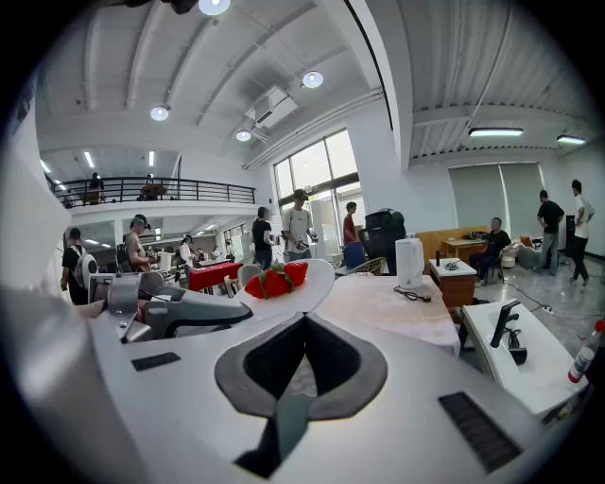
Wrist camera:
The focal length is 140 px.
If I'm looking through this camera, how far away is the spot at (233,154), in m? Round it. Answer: around 5.48 m
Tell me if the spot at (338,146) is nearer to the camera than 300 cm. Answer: no
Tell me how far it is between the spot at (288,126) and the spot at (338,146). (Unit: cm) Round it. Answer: around 209 cm
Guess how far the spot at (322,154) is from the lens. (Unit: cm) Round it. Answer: around 472 cm
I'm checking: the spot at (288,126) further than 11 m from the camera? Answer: no
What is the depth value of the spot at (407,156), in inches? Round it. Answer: around 95 in
